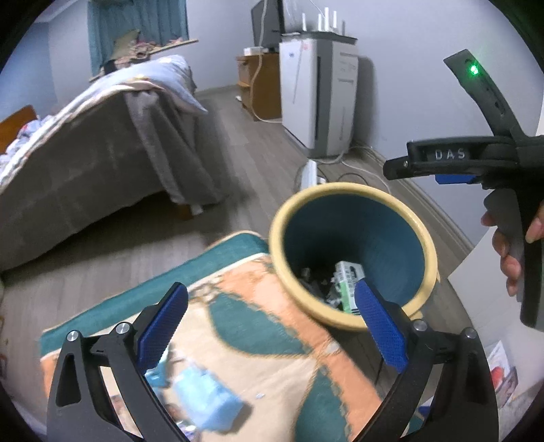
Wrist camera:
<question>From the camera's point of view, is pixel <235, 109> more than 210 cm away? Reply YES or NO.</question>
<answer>NO</answer>
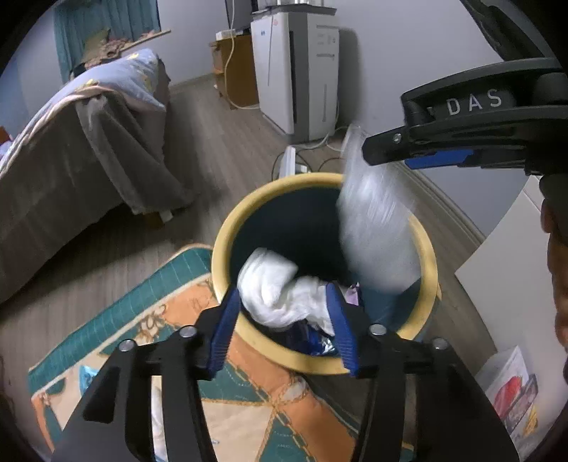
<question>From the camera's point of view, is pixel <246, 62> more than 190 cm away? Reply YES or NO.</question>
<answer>NO</answer>
